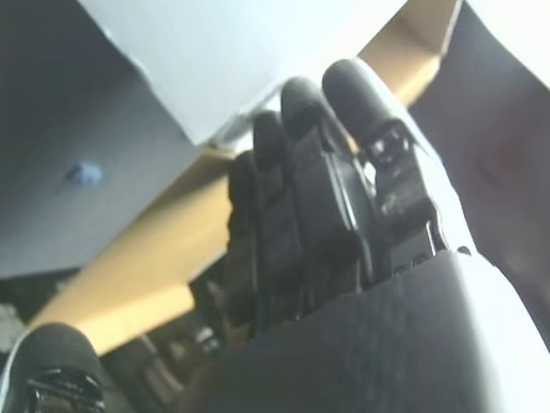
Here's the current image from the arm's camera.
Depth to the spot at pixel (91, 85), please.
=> It's roughly 34.1 centimeters from the lens.
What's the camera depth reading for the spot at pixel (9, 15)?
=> Estimated at 25.3 centimeters.
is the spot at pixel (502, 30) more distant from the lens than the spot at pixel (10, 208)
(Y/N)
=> Y
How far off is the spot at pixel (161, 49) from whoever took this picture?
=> Looks like 16.6 centimeters.
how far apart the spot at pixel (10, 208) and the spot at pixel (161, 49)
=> Best guess: 31.0 centimeters.
